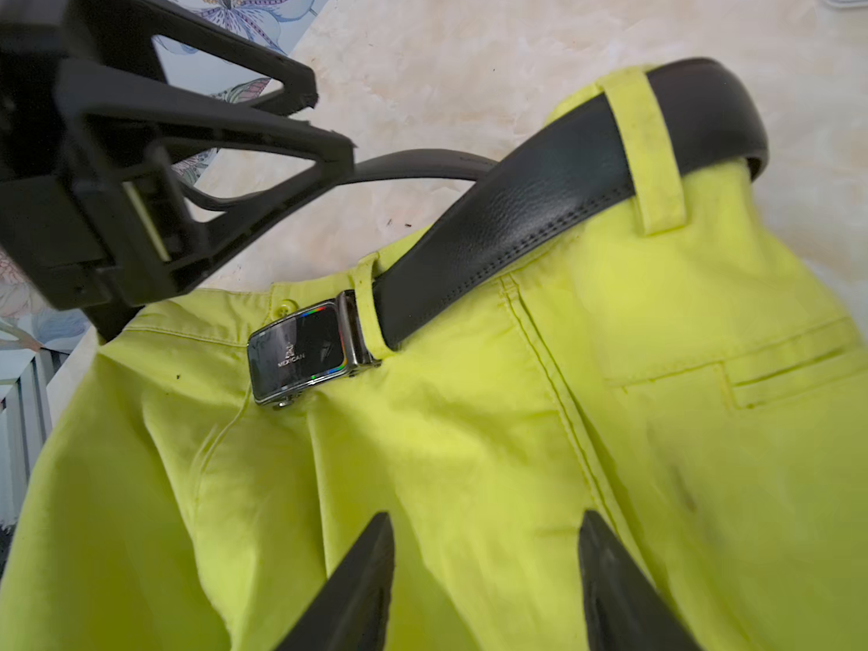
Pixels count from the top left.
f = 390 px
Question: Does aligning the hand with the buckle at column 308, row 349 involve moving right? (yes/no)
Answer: no

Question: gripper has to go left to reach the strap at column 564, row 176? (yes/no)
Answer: no

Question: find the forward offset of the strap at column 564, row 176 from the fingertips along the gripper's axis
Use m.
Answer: About 0.064 meters along the axis.

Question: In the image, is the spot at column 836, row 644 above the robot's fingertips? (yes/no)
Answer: No.

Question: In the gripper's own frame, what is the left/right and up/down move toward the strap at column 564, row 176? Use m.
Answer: The gripper should go 0.024 meters to the right and 0.070 meters up.

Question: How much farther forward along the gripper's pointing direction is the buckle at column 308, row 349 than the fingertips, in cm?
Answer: About 10.3 centimeters along the axis.

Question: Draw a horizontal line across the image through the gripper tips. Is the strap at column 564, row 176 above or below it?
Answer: The strap at column 564, row 176 appears above the gripper tips in the image.

